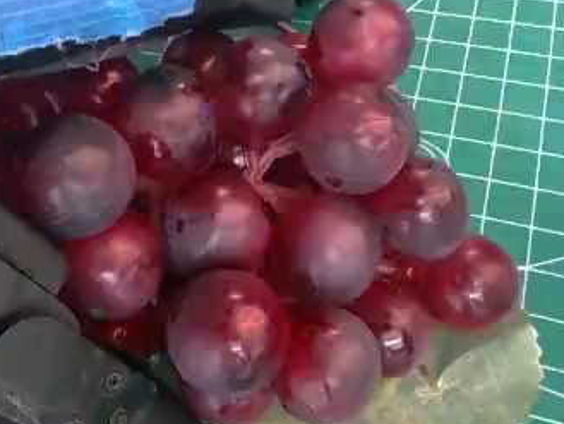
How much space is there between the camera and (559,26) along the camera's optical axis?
174mm

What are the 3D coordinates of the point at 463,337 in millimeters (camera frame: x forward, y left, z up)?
(115, -29, -20)

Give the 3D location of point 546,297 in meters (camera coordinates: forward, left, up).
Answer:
(0.138, -0.051, -0.016)

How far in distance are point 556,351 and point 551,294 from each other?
0.037ft

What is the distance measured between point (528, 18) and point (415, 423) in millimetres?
112

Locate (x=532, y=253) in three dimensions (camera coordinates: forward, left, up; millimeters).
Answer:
(143, -50, -8)

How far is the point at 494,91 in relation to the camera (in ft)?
0.539

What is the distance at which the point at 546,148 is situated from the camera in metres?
0.156

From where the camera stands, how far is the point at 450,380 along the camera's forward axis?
115 millimetres

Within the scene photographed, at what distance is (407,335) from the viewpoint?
0.364ft

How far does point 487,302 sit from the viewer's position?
0.111 m

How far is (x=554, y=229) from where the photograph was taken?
145mm

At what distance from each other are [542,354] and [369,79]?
0.065m

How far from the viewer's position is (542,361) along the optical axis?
13.2 centimetres

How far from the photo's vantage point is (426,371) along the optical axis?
0.372ft
